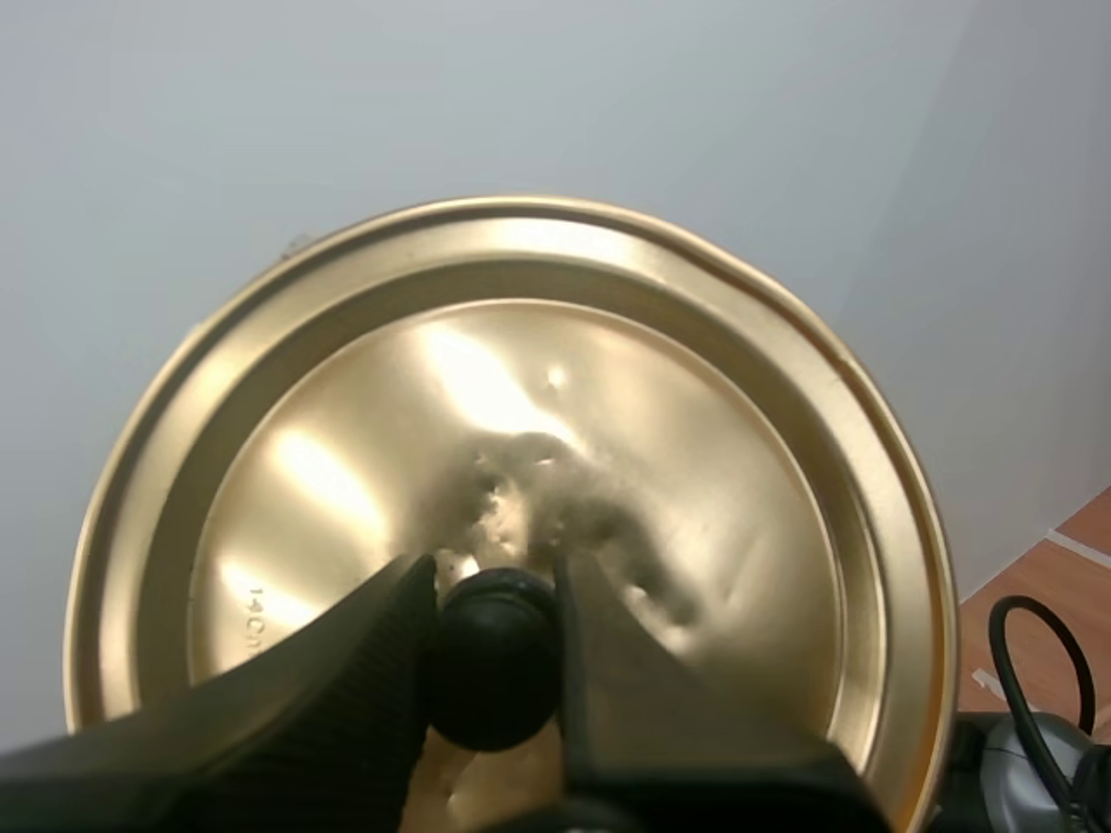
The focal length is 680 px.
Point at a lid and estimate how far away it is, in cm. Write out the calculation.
Pixel: (504, 380)
Opposite edges: (120, 439), (941, 538)
Apparent size = √((941 − 120)² + (538 − 439)²) = 827 px
Actual size ≈ 16.2 cm
Depth = focal length × actual size / apparent size = 680 × 16.2 / 827 = 13.3 cm
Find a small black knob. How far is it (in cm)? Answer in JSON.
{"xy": [492, 658], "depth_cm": 11.3}
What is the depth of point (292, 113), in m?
0.345
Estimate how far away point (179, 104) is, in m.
0.328
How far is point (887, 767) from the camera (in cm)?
12.8
